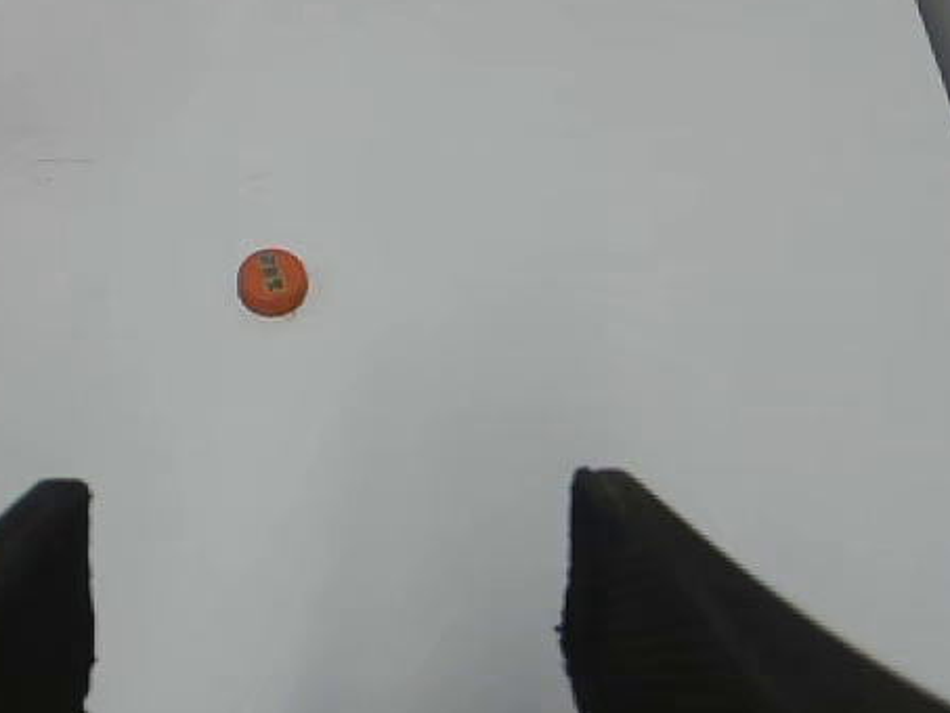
[INFO] width of the orange cap: 28 millimetres
[INFO] the orange cap distance to camera: 420 millimetres
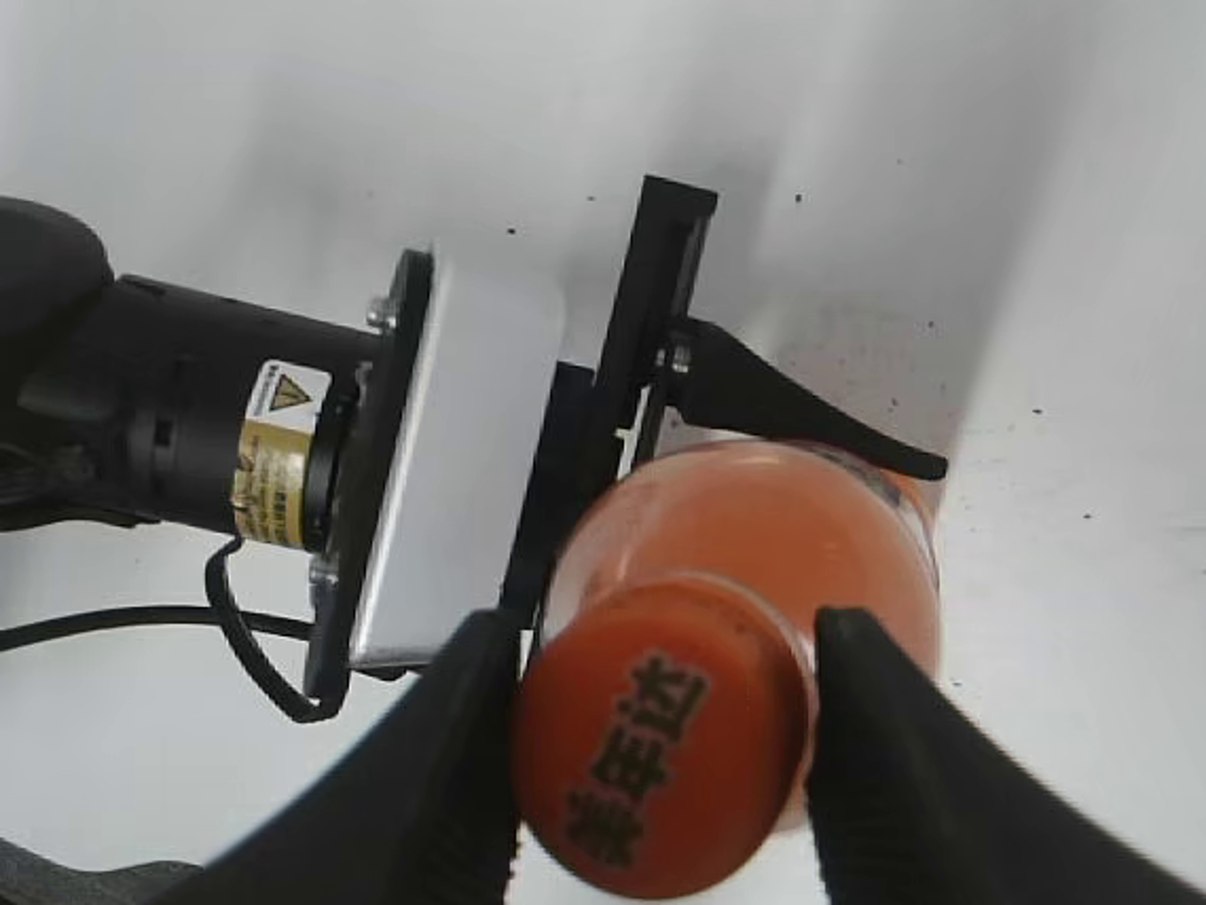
[INFO] width of the label at (288, 392): 14 millimetres
[INFO] the label at (288, 392) distance to camera: 225 millimetres
